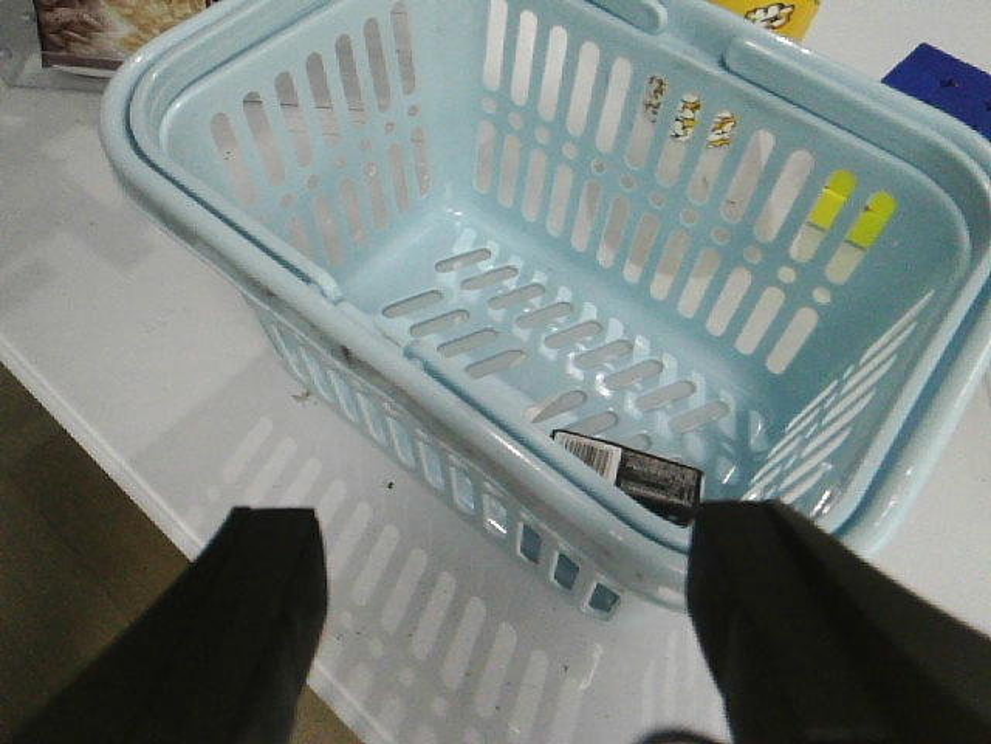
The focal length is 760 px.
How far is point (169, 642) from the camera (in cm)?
8.1
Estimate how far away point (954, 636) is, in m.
0.076
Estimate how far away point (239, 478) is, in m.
0.407
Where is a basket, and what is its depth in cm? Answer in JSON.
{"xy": [630, 223], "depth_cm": 42.3}
